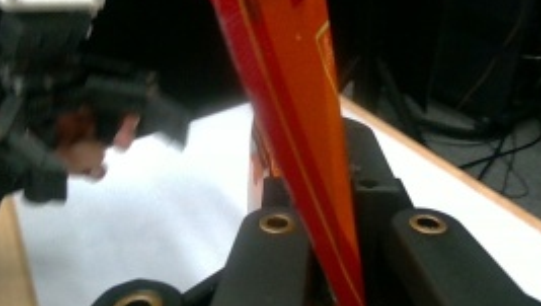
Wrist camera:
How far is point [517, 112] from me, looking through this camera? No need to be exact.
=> Around 1.69 m.
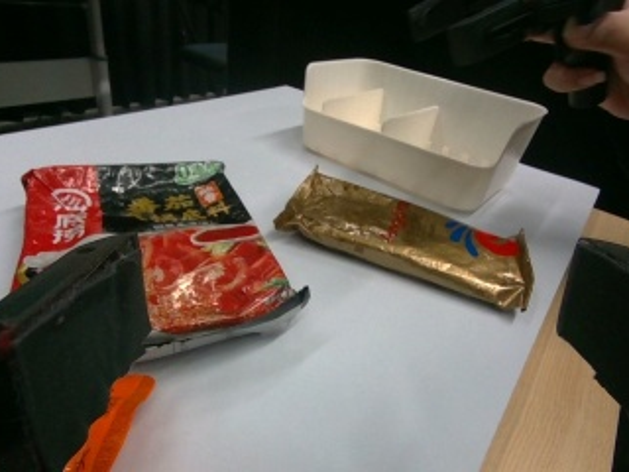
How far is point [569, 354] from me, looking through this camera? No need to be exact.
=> Around 0.30 m.
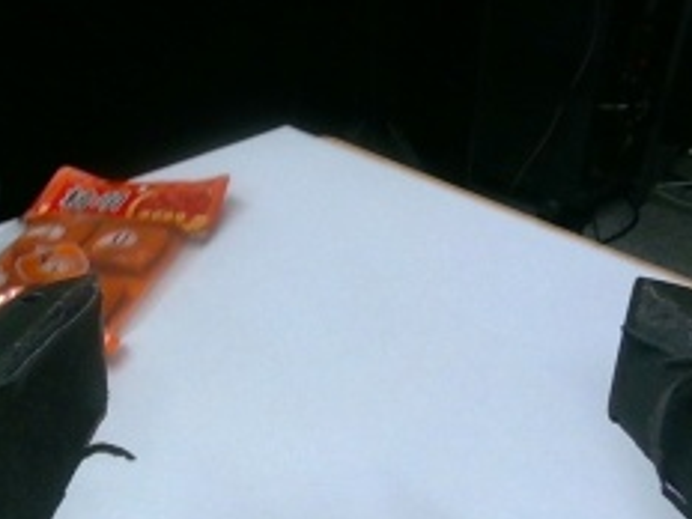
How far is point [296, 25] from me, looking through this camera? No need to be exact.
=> Around 1.55 m.
